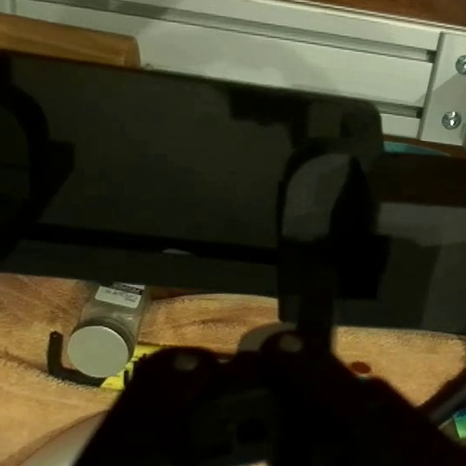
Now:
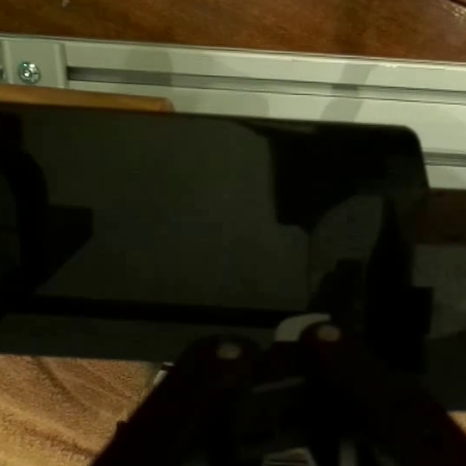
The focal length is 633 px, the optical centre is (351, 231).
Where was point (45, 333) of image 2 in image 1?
[45, 257]
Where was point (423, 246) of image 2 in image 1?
[386, 203]
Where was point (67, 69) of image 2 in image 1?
out of view
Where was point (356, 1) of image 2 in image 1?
out of view
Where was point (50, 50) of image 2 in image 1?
out of view
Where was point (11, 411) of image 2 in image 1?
out of view
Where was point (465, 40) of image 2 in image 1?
out of view
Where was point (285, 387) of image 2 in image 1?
on the gripper
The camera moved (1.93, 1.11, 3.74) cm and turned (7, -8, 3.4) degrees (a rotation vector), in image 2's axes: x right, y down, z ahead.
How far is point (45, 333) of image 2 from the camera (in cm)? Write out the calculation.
Same point in image 1: (45, 257)
Lens distortion: small
Corrected for the turn = (45, 257) rotated by (-7, 8, -3.4) degrees = (149, 347)
Shift in x = 149 - 45 = 104 px
Pixels from centre = 149 - 351 = -202 px
Depth = (focal length * move right - pixels from centre * move ahead) / shift = (633 * 1.93 - (-202) * 3.74) / 104 = (1221.69 - (-755.48)) / 104 = 1977.17 / 104 = 19.0 cm
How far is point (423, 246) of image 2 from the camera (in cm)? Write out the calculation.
Same point in image 1: (386, 203)
Lens distortion: small
Corrected for the turn = (386, 203) rotated by (-7, 8, -3.4) degrees = (477, 276)
Shift in x = 477 - 423 = 54 px
Pixels from centre = 477 - 351 = 126 px
Depth = (focal length * move right - pixels from centre * move ahead) / shift = (633 * 1.93 - 126 * 3.74) / 54 = (1221.69 - 471.24) / 54 = 750.45 / 54 = 13.9 cm
